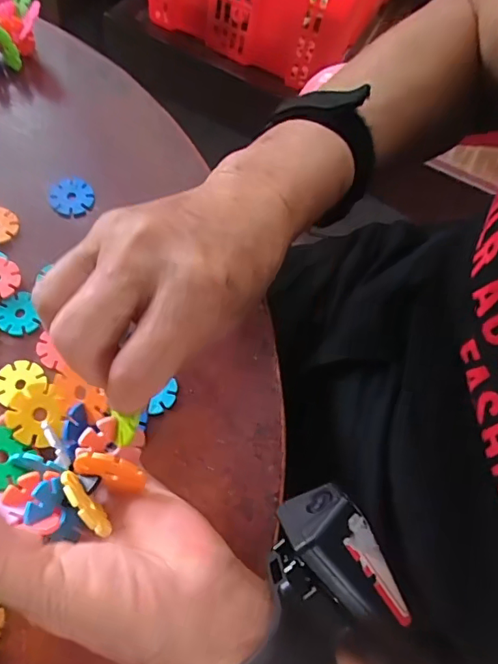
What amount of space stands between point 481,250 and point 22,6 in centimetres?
39.0

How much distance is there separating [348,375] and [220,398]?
0.087 metres

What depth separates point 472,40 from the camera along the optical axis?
0.957 feet

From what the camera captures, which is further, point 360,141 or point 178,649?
point 360,141

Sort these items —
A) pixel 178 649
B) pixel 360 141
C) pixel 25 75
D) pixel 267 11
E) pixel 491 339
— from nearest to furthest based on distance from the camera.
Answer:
pixel 178 649 → pixel 491 339 → pixel 360 141 → pixel 25 75 → pixel 267 11

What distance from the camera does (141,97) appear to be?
40.0 centimetres

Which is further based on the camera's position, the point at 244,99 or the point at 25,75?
the point at 244,99

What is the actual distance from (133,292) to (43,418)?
0.326 feet

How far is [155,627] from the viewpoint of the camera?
0.158 meters

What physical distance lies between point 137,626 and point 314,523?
0.253 ft

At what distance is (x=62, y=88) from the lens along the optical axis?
1.343ft

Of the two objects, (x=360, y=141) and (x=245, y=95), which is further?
(x=245, y=95)

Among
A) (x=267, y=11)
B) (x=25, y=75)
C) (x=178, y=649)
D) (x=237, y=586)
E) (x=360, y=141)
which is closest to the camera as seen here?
(x=178, y=649)

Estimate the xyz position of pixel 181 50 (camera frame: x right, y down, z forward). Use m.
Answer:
(-0.102, -0.390, 0.735)

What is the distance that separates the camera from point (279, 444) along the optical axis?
11.63 inches

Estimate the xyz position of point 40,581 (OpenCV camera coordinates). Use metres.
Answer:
(-0.072, 0.087, 0.151)

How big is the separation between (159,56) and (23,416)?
67.2 centimetres

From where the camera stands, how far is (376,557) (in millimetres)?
193

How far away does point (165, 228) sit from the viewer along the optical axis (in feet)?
0.581

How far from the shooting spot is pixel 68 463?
21.0cm

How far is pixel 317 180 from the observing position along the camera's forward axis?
23.8 centimetres

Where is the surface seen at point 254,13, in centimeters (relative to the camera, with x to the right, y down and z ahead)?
(0.1, -43.0, 73.7)

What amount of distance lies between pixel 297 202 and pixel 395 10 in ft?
2.624
